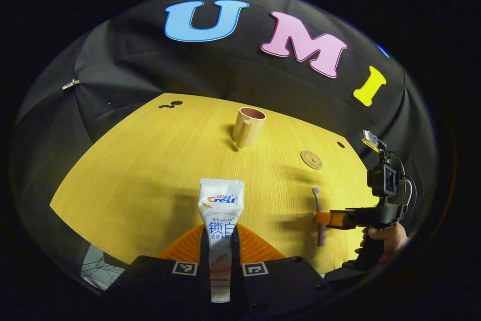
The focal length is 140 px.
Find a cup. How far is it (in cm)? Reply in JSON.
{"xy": [251, 113], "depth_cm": 40.2}
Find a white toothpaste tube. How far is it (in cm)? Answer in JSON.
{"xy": [221, 193], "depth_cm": 14.2}
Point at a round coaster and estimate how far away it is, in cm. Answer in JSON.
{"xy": [310, 158], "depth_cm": 41.3}
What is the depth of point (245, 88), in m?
0.55
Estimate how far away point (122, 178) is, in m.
0.26
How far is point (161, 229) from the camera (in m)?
0.21
